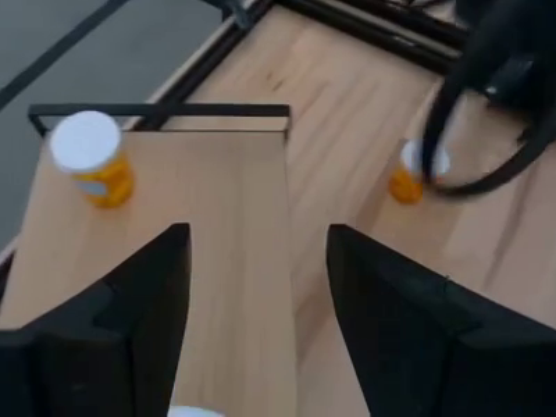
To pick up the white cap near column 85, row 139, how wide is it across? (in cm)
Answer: 4.4 centimeters
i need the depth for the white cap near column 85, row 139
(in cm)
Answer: 28.6 centimeters
